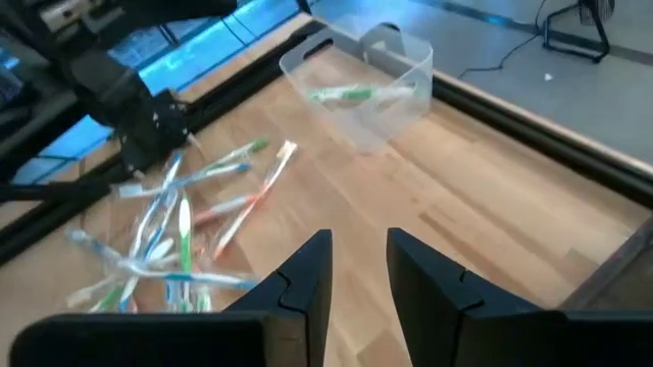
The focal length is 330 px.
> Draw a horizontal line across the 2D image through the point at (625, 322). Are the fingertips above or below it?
above
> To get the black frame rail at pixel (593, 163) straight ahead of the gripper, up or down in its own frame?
down
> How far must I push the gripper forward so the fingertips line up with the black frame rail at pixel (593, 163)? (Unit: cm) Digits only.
19.8
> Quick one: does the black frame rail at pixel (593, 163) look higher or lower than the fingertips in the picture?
higher
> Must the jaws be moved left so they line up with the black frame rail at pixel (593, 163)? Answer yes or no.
no
